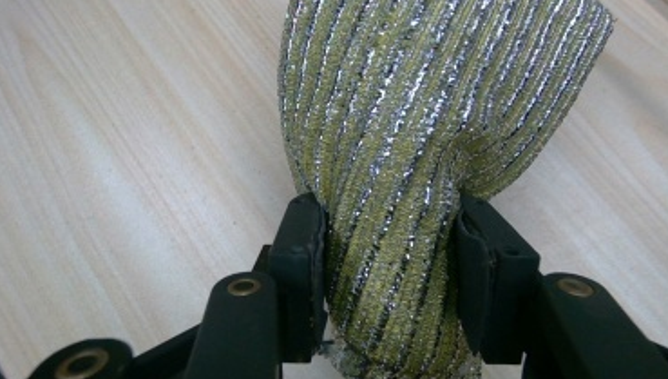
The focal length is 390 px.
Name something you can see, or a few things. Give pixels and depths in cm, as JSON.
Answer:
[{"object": "yellow-and-silver striped scouring sponge", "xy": [420, 118], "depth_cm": 8.2}]

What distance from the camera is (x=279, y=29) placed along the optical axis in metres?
0.169

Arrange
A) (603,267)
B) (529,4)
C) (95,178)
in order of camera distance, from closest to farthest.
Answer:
(529,4)
(603,267)
(95,178)

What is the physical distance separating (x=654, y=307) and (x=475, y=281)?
10.4 cm

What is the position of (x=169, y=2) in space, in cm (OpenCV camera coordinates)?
(-7.2, -8.2, 17.7)

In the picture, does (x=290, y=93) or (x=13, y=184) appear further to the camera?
(x=13, y=184)

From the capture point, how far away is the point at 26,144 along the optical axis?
0.166 metres

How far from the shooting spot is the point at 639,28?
15.7cm

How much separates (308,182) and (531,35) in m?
0.060

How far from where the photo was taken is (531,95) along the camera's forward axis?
0.087 meters

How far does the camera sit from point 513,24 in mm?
82

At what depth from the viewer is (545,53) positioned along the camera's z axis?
3.37 inches

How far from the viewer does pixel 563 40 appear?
0.086 m

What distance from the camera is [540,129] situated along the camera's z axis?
0.091 meters

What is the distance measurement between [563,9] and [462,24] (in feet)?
0.083

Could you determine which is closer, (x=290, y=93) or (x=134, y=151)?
(x=290, y=93)

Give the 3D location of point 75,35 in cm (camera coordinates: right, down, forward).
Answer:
(-11.3, -6.7, 17.7)

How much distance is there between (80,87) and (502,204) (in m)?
0.178
